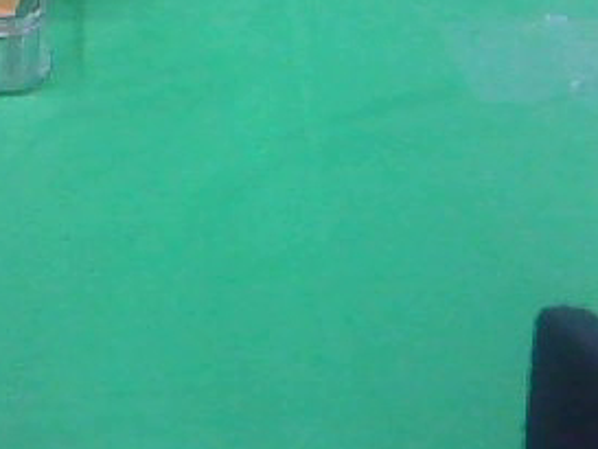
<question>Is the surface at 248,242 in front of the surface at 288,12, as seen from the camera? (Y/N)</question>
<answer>Y</answer>
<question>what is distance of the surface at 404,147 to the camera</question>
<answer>453 mm</answer>
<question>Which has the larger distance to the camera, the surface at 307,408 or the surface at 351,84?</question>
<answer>the surface at 351,84</answer>
